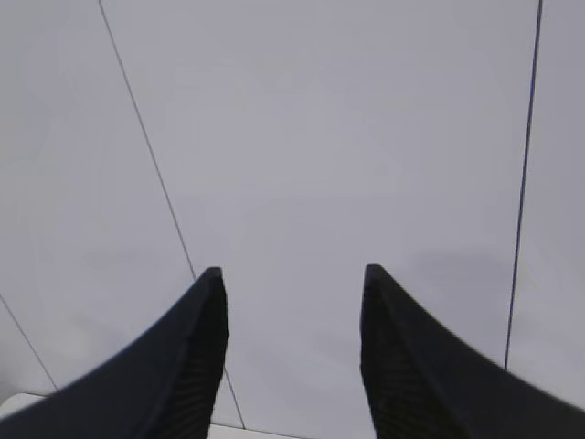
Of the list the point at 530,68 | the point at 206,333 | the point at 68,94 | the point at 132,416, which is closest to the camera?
the point at 132,416

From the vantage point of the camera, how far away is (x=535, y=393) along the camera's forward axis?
0.218 ft

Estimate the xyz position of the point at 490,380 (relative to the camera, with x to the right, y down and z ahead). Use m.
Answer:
(0.030, 0.028, 0.070)

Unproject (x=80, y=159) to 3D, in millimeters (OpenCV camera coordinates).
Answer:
(-263, -53, 556)

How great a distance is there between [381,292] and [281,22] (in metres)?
0.352

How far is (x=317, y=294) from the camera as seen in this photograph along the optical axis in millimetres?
568

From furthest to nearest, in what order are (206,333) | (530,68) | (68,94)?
(68,94), (530,68), (206,333)

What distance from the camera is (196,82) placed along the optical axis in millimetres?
457

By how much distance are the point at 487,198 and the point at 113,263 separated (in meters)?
0.500

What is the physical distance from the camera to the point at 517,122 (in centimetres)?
39.5

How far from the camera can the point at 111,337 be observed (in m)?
0.746

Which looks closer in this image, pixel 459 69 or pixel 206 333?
pixel 206 333

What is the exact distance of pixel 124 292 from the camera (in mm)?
673

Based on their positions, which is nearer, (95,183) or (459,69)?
(459,69)

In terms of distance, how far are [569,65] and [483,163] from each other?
4.10 inches

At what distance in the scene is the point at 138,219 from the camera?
0.585m

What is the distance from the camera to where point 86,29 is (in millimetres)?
459

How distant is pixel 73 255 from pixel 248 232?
29.2 centimetres

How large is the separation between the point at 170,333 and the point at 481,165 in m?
0.396

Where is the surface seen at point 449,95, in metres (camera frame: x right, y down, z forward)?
(0.137, -0.094, 0.398)

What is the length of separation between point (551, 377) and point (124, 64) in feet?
1.963

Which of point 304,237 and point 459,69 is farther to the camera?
point 304,237

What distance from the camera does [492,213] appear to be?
0.447m
